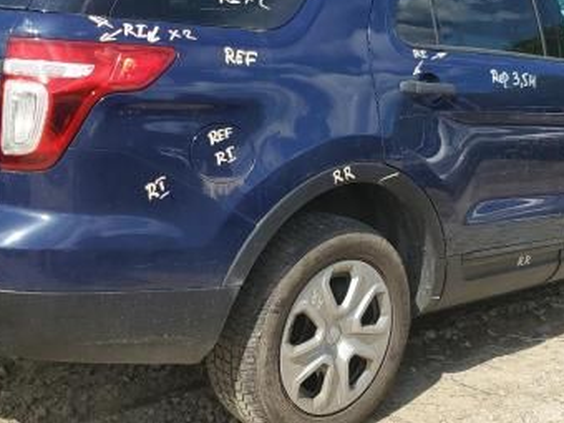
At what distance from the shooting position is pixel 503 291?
3.88m

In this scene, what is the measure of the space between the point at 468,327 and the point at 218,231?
7.14ft

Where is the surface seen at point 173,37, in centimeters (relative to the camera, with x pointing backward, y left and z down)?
(-265, 31, -50)

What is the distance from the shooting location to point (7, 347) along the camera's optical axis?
8.69ft

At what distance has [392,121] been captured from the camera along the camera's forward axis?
3186 millimetres

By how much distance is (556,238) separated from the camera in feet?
13.1

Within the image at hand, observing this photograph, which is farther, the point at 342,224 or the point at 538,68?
the point at 538,68

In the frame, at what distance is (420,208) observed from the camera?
11.0ft

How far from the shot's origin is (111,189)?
257cm

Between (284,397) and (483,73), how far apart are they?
57.5 inches

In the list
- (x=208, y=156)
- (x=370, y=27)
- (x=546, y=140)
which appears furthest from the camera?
(x=546, y=140)

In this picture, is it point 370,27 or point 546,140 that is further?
point 546,140

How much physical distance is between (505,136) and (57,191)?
186cm

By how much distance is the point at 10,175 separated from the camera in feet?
8.34

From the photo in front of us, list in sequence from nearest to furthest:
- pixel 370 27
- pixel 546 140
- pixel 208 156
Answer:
pixel 208 156, pixel 370 27, pixel 546 140

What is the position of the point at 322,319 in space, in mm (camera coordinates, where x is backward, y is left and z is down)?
(-3136, -139, 366)

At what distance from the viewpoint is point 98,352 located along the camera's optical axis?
2.75 m

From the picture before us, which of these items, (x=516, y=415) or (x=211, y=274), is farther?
(x=516, y=415)

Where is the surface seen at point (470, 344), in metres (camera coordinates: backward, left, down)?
(-4.35, -0.89, 0.63)

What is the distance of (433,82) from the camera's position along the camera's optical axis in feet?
10.9

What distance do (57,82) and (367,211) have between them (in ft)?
4.44

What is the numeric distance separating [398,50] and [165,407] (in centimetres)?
160

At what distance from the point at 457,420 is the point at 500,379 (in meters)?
0.49
